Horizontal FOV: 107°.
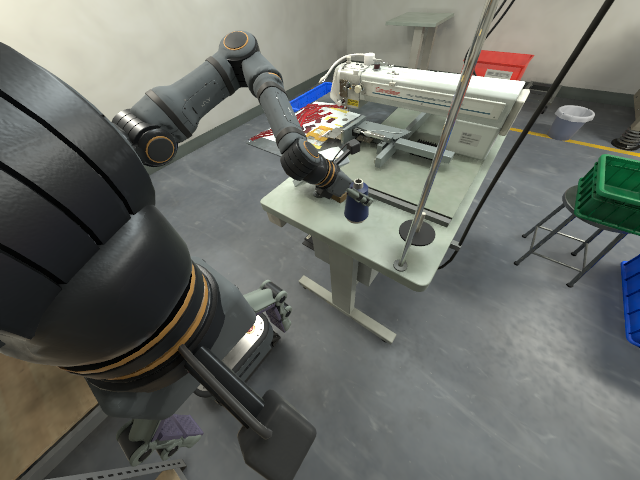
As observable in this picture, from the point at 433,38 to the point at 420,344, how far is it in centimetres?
402.2

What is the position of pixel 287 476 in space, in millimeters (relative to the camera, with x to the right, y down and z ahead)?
(-13, 95, 95)

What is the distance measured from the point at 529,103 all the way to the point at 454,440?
12.407 ft

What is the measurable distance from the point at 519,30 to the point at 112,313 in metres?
4.479

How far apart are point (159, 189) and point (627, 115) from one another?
5040mm

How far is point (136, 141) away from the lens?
486mm

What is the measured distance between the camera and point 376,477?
960 mm

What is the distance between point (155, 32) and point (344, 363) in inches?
119.83

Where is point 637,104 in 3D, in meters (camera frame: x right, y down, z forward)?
(3.250, -1.387, 2.417)

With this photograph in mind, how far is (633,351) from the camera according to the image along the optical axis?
1176 mm

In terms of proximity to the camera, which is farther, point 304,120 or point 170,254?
point 304,120

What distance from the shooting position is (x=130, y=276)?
74 mm

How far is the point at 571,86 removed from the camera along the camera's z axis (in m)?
2.870

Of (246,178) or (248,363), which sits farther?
(246,178)

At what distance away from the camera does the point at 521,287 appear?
4.685 feet

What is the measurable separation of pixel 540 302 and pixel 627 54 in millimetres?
3253

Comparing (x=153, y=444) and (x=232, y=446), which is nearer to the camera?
(x=153, y=444)

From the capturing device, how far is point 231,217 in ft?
6.569

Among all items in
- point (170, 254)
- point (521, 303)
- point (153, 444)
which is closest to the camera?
point (170, 254)

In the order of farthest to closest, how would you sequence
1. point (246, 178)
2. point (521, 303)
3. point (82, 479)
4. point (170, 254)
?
point (246, 178)
point (521, 303)
point (82, 479)
point (170, 254)

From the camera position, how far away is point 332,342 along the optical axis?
1304 millimetres

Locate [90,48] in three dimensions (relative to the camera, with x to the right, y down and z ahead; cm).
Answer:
(-176.7, -147.5, 181.8)

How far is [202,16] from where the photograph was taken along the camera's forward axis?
90.26 inches
